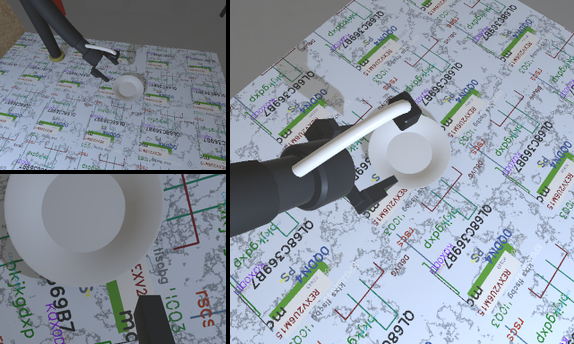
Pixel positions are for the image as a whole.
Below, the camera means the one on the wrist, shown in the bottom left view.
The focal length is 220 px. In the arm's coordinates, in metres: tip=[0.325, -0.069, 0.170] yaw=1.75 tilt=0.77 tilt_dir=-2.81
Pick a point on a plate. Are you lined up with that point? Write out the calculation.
Plate: at (83, 223)
Spot straight below the gripper: (86, 285)
Error right in the image ≈ -0.003 m
Error up in the image ≈ 0.064 m
Image right, in the arm's axes = (cos(yaw), sin(yaw)) = (cos(1.75), sin(1.75)) = (-0.178, 0.984)
Image up, in the arm's axes = (-sin(yaw), cos(yaw)) = (-0.984, -0.178)
Move = error right × image right + error up × image up = -0.003 × (-0.178, 0.984) + 0.064 × (-0.984, -0.178) = (-0.062, -0.014) m
Goal = tip + move = (0.325, -0.069) + (-0.062, -0.014) = (0.263, -0.083) m
Distance to move = √((-0.062)² + (-0.014)²) = 0.064 m
Lined up (within 0.02 m)? 0.064 ≥ 0.02, so no
